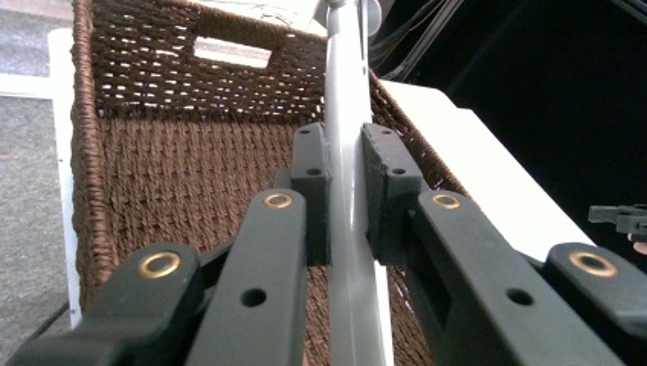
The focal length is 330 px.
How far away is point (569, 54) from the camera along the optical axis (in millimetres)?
1228

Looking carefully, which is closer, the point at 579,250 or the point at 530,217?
the point at 579,250

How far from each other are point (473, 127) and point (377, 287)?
29.92 inches

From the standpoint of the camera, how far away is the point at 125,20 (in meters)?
0.27

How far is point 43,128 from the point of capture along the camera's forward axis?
1.04 meters

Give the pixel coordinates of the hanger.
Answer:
(347,199)

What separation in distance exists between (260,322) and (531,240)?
1.984 feet

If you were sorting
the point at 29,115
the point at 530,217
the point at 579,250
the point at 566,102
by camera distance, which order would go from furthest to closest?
the point at 566,102 > the point at 29,115 > the point at 530,217 > the point at 579,250

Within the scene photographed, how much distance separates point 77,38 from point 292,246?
0.21 metres

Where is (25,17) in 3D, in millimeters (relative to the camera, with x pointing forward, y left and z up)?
(1255, 1135, 631)

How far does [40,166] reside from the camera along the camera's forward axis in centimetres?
96.3

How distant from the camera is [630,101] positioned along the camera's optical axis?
3.622ft

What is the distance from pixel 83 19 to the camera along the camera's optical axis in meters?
0.21

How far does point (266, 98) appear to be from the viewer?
39.3 centimetres

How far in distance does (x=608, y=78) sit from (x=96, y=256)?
5.046 ft

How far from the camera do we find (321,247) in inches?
3.63

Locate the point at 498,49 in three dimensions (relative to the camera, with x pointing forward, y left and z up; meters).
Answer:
(1.420, -0.753, 0.578)

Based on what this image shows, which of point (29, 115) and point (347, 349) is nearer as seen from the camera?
point (347, 349)
